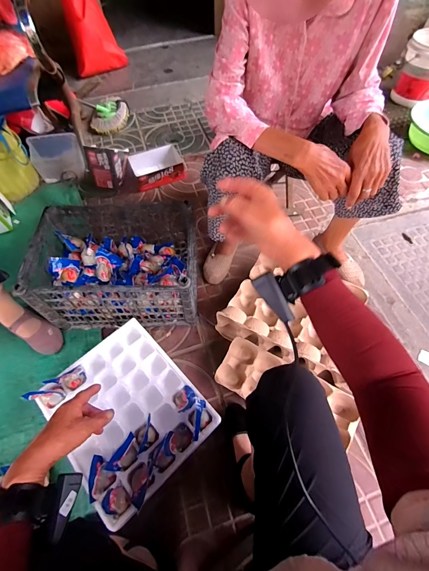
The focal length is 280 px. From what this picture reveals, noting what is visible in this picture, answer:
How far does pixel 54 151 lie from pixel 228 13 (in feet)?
3.439

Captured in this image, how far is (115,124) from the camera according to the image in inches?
54.77

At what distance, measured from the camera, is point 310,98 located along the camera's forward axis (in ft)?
2.260

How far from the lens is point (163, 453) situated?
2.056ft

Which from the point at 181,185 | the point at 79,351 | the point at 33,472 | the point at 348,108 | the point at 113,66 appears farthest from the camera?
the point at 113,66

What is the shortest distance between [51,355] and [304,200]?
1061 mm

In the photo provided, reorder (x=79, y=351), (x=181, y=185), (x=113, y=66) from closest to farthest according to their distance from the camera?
(x=79, y=351) → (x=181, y=185) → (x=113, y=66)

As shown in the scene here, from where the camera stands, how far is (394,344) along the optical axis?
0.292 metres

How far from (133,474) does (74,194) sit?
1.009 m

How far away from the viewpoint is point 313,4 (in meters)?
0.574

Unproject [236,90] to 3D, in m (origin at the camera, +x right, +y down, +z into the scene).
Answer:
(0.047, -0.416, 0.593)

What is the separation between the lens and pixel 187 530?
2.059ft

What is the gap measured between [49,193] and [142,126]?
0.603 m

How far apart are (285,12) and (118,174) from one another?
77.0 centimetres

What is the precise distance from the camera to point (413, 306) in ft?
2.882

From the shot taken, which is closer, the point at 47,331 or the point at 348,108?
the point at 348,108

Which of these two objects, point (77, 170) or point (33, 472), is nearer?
point (33, 472)

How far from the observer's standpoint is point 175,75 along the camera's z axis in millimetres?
1662

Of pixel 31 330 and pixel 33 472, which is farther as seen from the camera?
pixel 31 330

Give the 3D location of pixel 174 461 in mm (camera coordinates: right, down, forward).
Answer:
(-92, 408, 643)

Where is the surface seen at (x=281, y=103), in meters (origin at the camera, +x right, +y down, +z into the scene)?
(0.171, -0.465, 0.707)

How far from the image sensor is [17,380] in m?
0.826

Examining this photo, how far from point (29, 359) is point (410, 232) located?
54.01 inches
